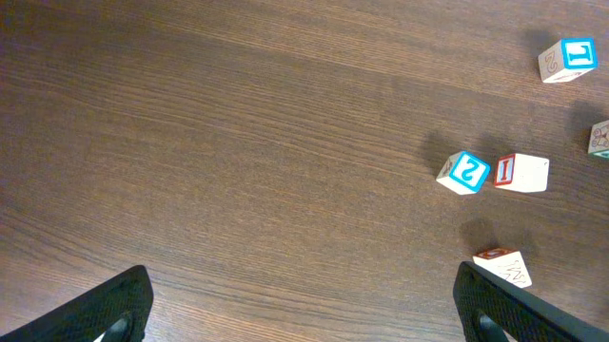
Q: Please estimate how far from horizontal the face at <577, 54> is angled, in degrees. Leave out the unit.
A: 3
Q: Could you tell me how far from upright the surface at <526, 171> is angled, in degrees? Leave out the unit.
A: 88
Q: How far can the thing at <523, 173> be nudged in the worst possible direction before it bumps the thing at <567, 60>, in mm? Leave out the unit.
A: 89
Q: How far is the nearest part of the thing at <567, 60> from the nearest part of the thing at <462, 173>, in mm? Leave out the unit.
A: 120
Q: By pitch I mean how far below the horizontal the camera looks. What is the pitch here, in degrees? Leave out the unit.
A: 82
